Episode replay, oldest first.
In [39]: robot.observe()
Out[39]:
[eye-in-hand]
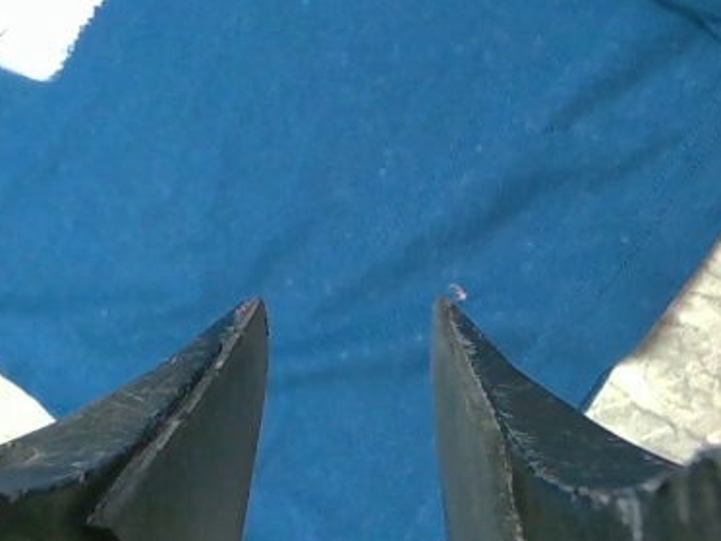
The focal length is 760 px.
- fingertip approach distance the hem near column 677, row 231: 78 mm
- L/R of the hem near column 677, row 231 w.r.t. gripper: right
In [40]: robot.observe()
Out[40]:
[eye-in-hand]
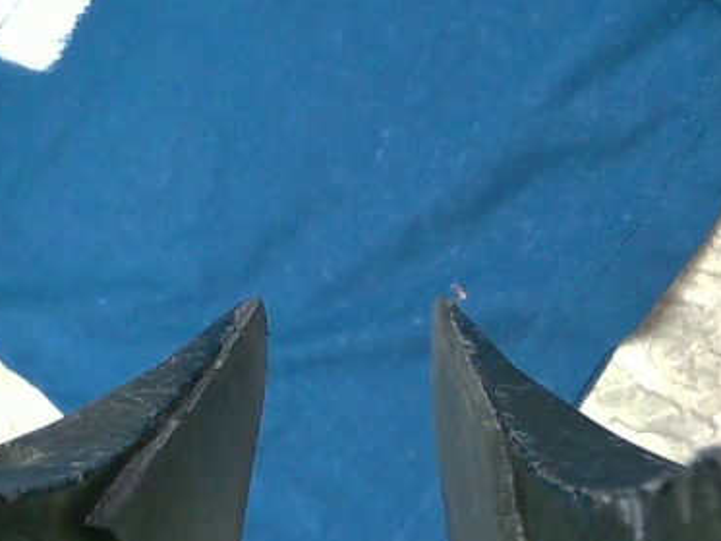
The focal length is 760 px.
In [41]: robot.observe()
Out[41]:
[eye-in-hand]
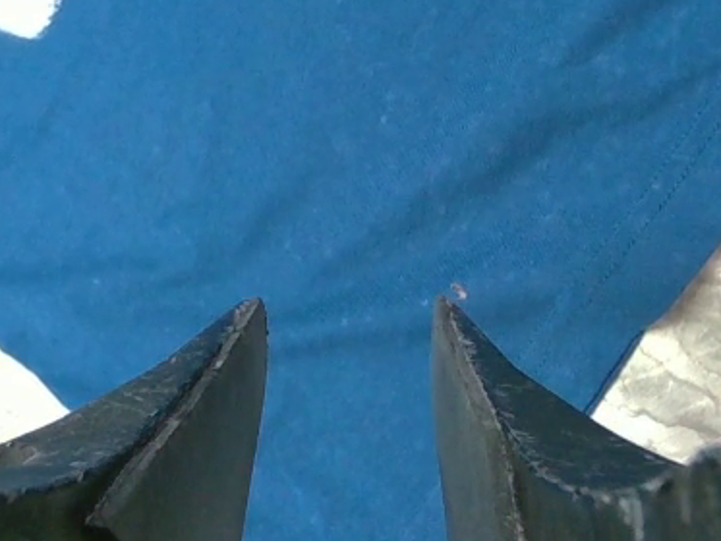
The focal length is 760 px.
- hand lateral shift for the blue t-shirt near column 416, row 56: 19 mm right
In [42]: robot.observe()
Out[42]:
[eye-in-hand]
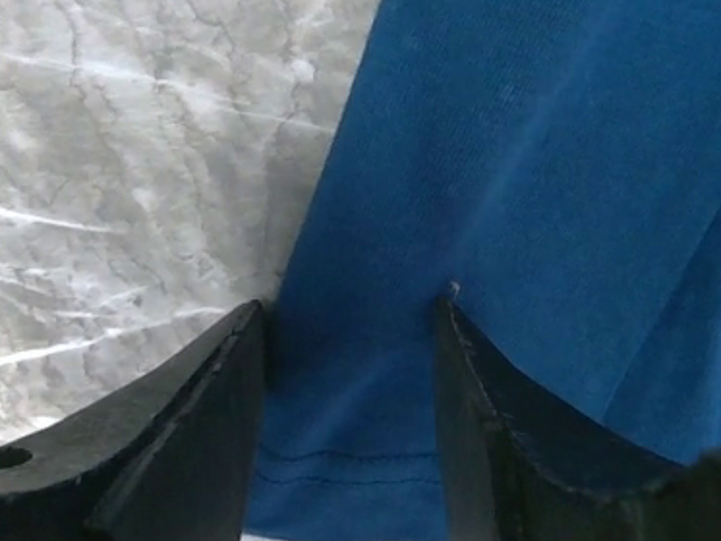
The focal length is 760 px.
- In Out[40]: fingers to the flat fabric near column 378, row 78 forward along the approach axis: 140 mm
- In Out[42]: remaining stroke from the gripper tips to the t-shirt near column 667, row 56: 24 mm
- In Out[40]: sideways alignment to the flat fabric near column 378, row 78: 6 mm right
